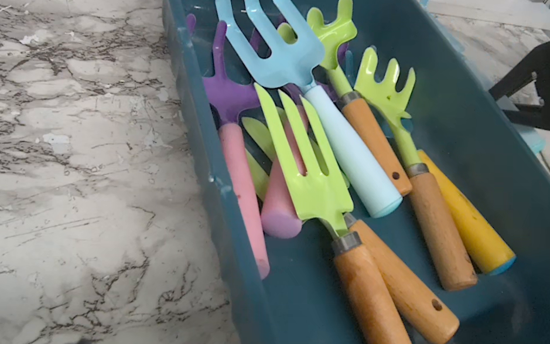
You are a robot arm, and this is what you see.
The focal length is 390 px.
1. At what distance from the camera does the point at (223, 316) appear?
~8.8 inches.
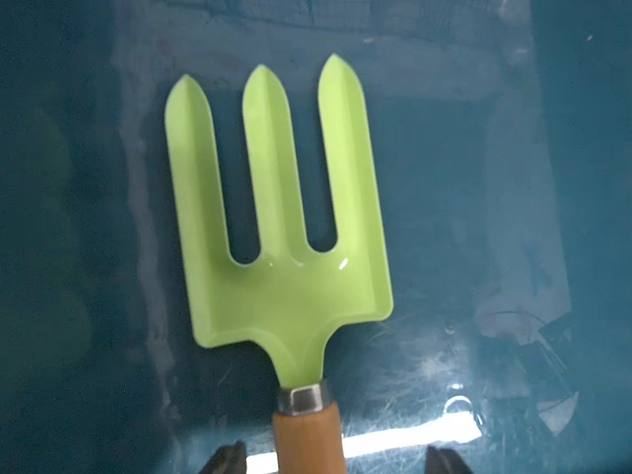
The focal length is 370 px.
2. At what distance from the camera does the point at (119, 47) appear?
~5.2 inches.
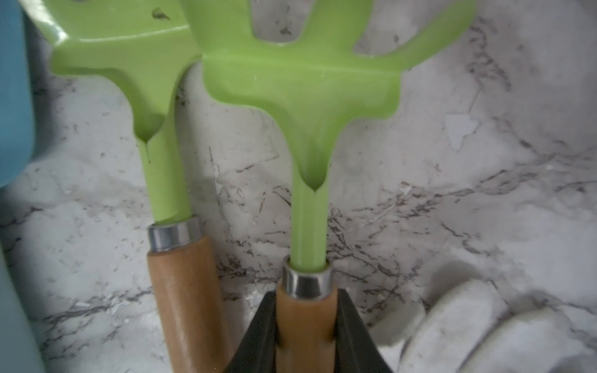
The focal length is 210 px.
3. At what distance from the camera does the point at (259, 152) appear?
~3.6 inches.
